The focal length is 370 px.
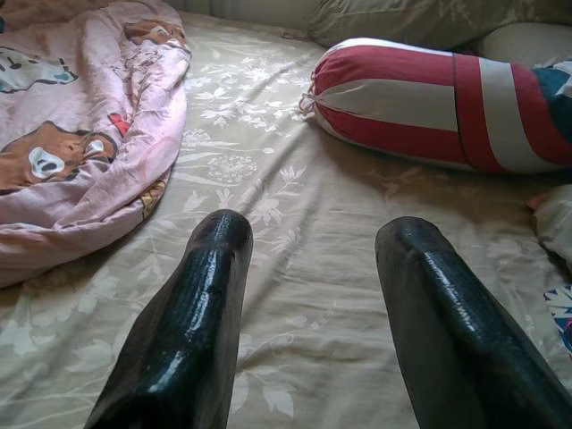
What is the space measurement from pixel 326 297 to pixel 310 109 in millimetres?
477

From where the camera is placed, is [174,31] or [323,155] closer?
[323,155]

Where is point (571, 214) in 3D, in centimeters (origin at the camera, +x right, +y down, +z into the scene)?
(46.2, -0.4, 57.9)

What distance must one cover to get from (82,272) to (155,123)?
29.0 cm

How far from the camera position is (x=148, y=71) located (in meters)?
0.764

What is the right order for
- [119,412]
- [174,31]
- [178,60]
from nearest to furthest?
[119,412] → [178,60] → [174,31]

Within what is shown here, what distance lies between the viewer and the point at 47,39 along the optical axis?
2.821 ft

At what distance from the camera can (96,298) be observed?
0.424 metres

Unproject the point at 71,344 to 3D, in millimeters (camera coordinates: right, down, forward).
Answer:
(-230, 136, 383)

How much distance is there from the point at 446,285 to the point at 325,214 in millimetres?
531

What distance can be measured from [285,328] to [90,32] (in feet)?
2.778

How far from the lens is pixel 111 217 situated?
459 millimetres

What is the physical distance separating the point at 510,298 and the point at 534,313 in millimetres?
34

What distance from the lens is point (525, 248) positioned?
60.4cm

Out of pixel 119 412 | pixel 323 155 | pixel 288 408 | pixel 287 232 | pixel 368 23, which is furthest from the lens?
pixel 368 23

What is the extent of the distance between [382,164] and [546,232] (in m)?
0.303

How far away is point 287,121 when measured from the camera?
2.576 ft

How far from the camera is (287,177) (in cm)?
65.0

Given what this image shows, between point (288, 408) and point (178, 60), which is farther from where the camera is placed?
point (178, 60)

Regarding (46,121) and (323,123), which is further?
(323,123)

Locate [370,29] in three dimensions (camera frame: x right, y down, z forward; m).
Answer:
(0.258, -0.581, 1.109)

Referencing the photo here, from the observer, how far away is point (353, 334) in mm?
438

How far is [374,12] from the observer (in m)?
1.087
